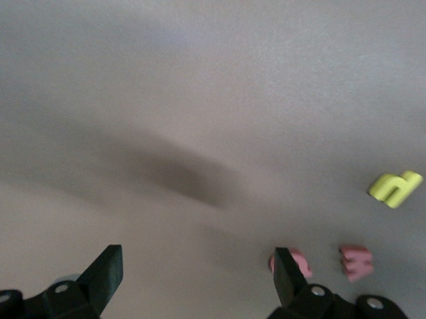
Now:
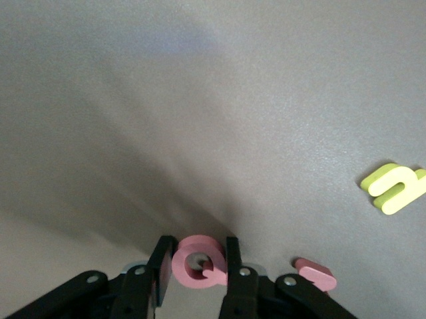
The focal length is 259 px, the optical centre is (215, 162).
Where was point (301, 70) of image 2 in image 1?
[310, 141]
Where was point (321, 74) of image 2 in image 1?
[324, 139]
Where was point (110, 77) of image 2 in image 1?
[194, 183]
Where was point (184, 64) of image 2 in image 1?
[236, 162]
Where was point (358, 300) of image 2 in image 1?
[390, 259]
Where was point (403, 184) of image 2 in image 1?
[398, 188]
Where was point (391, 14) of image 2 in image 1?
[359, 91]
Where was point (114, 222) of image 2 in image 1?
[220, 259]
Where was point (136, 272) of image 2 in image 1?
on the gripper
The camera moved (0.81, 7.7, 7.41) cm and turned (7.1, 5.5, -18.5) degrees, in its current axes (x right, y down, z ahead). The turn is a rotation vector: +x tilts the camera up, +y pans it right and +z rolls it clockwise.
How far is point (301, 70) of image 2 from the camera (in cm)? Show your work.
In image 1: (310, 141)
Lens distortion: small
With the camera's turn undone = (310, 141) rotated by (-7.1, -5.5, 18.5) degrees = (280, 199)
Shift in y = 199 - 70 = 129 px
Pixels from centre = 199 - 162 = 37 px
Depth = (focal length * move down - pixels from centre * move ahead) / shift = (259 * 7.7 - 37 * 7.41) / 129 = (1994.3 - 274.17) / 129 = 1720.13 / 129 = 13.3 cm
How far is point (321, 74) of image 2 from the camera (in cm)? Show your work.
In image 1: (324, 139)
Lens distortion: small
With the camera's turn undone = (324, 139) rotated by (-7.1, -5.5, 18.5) degrees = (293, 202)
Shift in y = 202 - 74 = 128 px
Pixels from centre = 202 - 162 = 40 px
Depth = (focal length * move down - pixels from centre * move ahead) / shift = (259 * 7.7 - 40 * 7.41) / 128 = (1994.3 - 296.4) / 128 = 1697.9 / 128 = 13.3 cm
